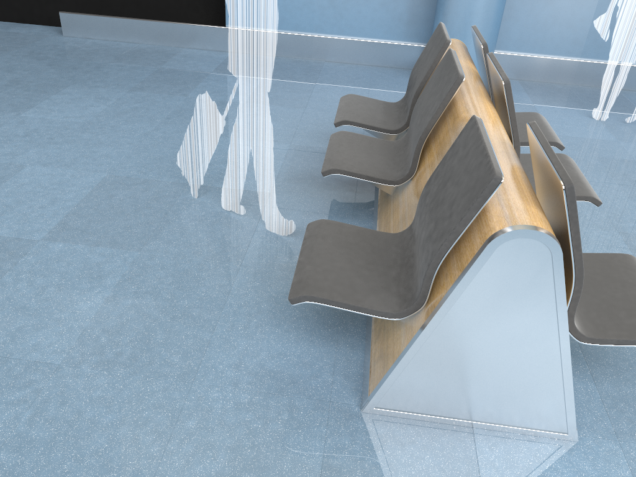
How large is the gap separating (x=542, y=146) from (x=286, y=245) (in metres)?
1.39

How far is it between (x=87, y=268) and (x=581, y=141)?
3.62 metres

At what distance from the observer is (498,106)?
2.68 metres

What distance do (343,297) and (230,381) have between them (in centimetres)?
54

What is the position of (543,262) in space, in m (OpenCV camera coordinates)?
(0.62, 0.07, 1.50)

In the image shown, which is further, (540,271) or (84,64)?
(84,64)

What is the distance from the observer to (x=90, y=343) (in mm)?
2093

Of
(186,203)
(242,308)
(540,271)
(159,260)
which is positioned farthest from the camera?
(186,203)

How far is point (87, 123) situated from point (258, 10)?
2113 millimetres

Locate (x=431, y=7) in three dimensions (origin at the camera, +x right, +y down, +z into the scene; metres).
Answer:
(1.10, -2.24, 5.36)

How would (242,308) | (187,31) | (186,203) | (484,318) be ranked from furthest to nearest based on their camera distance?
(187,31)
(186,203)
(242,308)
(484,318)

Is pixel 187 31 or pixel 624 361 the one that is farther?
pixel 187 31

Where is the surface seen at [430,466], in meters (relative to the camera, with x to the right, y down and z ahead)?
(0.35, 0.72, 1.73)

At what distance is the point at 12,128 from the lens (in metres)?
3.74

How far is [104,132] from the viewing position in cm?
379

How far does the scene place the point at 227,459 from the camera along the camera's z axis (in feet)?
5.61

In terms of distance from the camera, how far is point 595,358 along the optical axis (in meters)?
2.20

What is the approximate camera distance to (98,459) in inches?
66.2

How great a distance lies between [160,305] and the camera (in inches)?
90.7

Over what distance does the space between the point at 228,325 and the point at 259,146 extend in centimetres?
90

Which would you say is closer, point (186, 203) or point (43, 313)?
point (43, 313)

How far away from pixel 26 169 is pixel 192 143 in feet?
3.68

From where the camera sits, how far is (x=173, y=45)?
19.1ft
